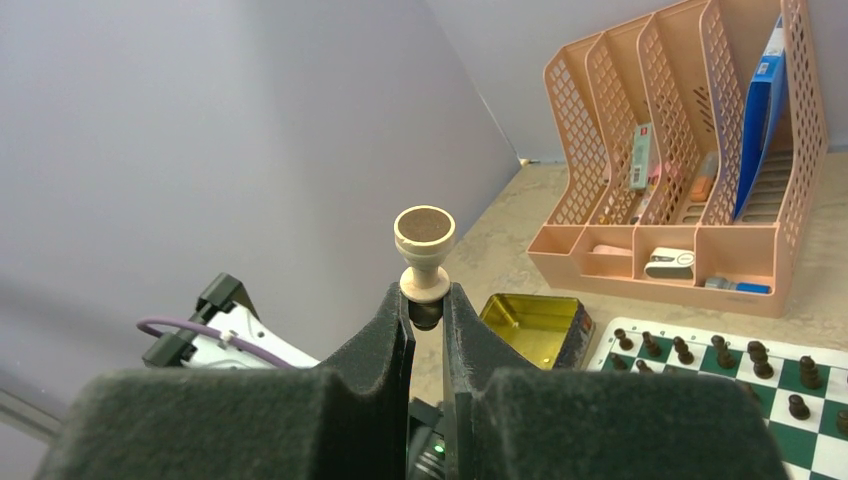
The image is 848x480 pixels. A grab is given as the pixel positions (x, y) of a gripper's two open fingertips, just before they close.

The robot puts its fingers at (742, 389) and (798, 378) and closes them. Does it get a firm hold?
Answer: No

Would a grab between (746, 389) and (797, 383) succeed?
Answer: No

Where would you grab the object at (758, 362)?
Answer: [[733, 366], [787, 357]]

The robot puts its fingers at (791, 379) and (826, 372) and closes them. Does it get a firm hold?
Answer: Yes

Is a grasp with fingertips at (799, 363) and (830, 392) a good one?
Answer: Yes

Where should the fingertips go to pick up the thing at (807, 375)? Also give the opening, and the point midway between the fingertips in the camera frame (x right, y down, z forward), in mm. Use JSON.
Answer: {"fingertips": [[791, 363], [831, 395]], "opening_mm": 42, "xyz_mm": [375, 130, 425]}

